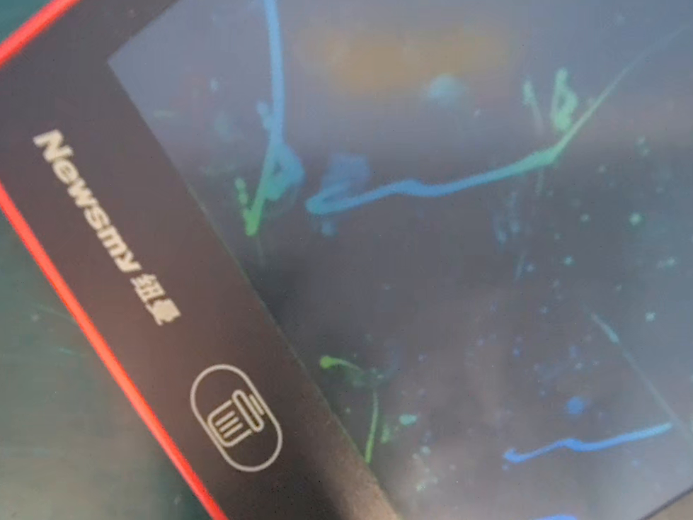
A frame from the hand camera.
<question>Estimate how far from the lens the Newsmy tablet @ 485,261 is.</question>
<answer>The Newsmy tablet @ 485,261 lies at roughly 3.7 in from the camera.</answer>
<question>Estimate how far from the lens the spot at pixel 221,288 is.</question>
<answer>The spot at pixel 221,288 lies at roughly 3.4 in from the camera.</answer>
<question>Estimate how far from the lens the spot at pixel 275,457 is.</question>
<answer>The spot at pixel 275,457 lies at roughly 3.4 in from the camera.</answer>
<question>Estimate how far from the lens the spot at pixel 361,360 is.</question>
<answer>The spot at pixel 361,360 lies at roughly 3.5 in from the camera.</answer>
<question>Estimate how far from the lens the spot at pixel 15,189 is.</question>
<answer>The spot at pixel 15,189 lies at roughly 3.2 in from the camera.</answer>
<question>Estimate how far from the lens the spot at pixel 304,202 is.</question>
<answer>The spot at pixel 304,202 lies at roughly 3.5 in from the camera.</answer>
